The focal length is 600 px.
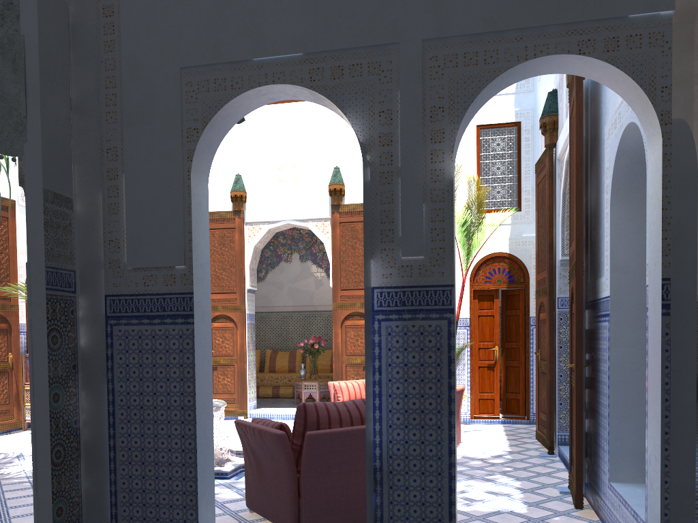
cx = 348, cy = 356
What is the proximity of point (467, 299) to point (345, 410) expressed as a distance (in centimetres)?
394

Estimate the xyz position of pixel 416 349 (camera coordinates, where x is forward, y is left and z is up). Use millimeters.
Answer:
(2213, -249, 22)

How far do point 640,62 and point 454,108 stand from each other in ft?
2.06

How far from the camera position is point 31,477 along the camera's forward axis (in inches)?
172

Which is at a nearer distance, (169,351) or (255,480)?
(169,351)

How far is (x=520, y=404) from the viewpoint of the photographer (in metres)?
6.66

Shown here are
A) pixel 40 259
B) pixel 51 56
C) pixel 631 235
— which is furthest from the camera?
pixel 631 235

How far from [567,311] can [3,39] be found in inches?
160

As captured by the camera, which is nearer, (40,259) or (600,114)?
(40,259)

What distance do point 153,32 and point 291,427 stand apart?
15.4 ft

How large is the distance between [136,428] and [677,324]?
219 cm

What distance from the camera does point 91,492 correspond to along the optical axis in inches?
99.8

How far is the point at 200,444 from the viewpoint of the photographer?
2.28 m

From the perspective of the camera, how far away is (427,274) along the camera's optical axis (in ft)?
7.20

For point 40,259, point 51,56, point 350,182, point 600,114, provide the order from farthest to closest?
point 350,182, point 600,114, point 51,56, point 40,259

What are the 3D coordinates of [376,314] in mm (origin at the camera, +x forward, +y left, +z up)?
(2238, -103, 156)

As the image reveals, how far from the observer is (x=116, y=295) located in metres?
2.46

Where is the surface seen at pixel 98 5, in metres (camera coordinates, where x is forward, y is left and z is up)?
(2.43, 1.02, 1.43)

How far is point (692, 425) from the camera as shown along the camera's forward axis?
2307 mm

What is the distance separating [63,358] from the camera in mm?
2419

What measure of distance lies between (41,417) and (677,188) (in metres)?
2.56

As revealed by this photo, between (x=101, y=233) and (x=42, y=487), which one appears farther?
(x=101, y=233)

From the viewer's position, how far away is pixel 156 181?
2398 mm
